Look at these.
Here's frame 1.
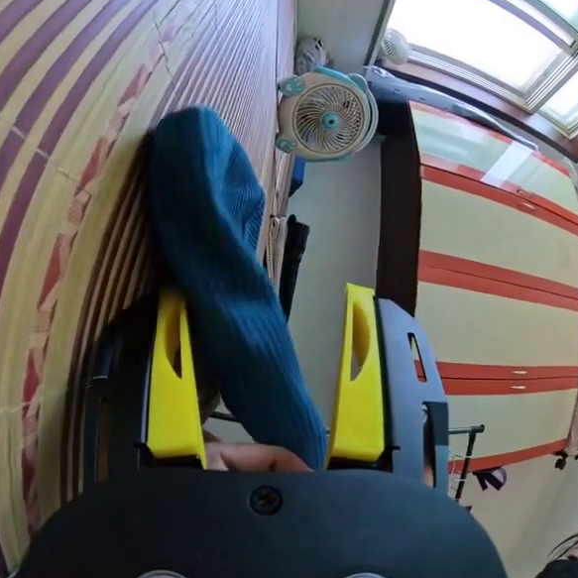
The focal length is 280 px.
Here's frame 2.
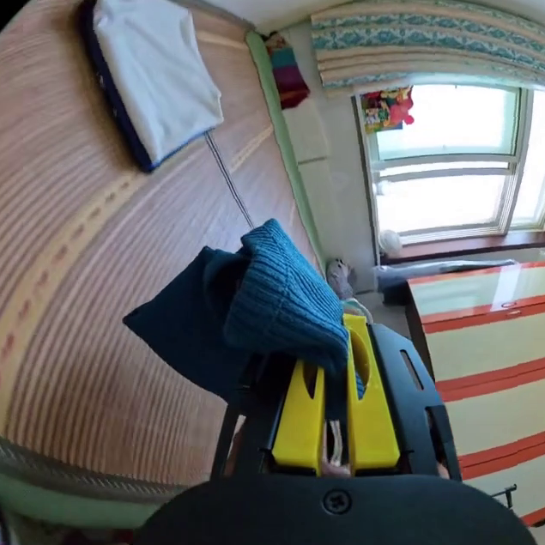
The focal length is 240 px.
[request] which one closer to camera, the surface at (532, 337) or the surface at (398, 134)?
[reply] The surface at (532, 337) is in front.
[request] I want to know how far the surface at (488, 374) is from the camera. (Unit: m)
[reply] About 1.29 meters from the camera.
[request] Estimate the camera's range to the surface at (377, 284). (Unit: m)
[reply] Roughly 2.60 meters.
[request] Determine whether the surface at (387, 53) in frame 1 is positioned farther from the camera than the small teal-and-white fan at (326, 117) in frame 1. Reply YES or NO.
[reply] YES.
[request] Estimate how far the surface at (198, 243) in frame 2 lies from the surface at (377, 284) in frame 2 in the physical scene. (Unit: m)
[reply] About 2.42 meters apart.
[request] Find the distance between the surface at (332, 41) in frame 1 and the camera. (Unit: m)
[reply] Roughly 1.57 meters.
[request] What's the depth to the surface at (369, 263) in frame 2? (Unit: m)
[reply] Estimated at 2.77 meters.
